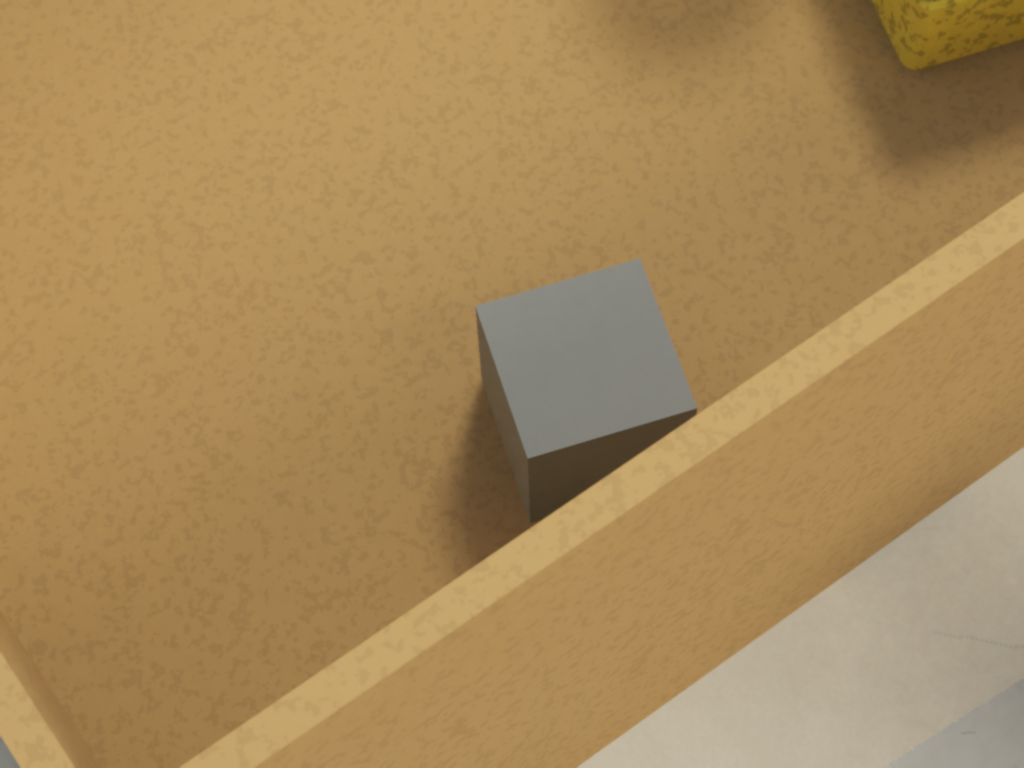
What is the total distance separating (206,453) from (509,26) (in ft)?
0.38

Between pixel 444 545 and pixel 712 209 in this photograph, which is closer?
pixel 444 545

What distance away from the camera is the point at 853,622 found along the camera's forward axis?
41.2 cm

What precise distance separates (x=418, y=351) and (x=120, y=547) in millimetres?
71

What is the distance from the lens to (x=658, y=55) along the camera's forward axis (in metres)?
0.46

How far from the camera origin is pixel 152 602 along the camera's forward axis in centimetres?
41.4

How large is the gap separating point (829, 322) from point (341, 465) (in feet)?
0.34

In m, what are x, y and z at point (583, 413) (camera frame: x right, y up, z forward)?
(0.013, -0.005, 0.393)

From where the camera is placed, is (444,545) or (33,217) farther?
(33,217)

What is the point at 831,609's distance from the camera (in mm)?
413

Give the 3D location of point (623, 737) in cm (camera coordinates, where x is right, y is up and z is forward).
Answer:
(2.1, -6.6, 40.4)

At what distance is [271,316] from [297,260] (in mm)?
14

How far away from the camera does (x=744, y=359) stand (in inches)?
17.02

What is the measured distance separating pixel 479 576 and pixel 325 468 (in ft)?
0.45

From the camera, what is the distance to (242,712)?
404 mm

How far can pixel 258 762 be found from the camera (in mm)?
281

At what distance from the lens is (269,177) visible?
0.45 meters

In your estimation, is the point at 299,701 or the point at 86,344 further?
the point at 86,344

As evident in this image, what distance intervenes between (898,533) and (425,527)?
0.301 ft

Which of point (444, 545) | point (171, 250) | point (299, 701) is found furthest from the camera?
point (171, 250)

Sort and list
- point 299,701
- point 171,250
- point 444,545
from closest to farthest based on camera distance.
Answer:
point 299,701, point 444,545, point 171,250

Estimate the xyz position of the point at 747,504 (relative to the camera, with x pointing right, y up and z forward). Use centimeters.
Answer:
(3.6, -1.9, 33.1)

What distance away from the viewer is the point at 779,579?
384 millimetres
